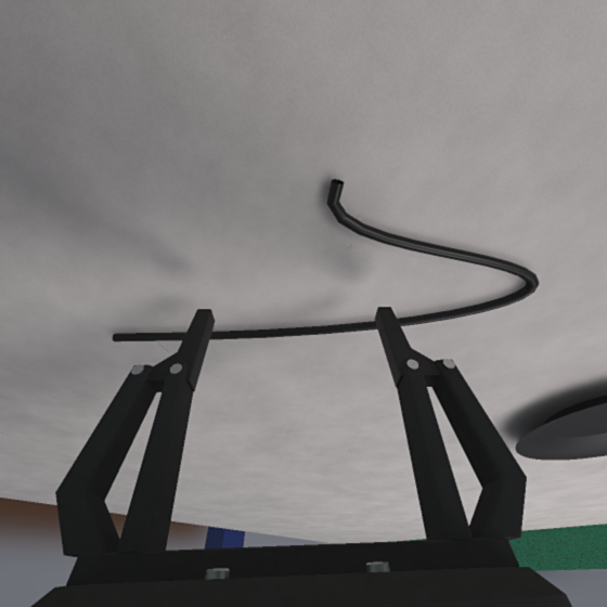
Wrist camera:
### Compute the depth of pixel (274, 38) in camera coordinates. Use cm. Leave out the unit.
8.6

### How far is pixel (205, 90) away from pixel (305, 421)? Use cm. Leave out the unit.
28.1

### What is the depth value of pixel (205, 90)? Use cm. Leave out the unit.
9.5

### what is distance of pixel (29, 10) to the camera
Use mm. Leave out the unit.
81

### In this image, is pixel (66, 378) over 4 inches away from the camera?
Yes

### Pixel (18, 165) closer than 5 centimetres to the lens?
No

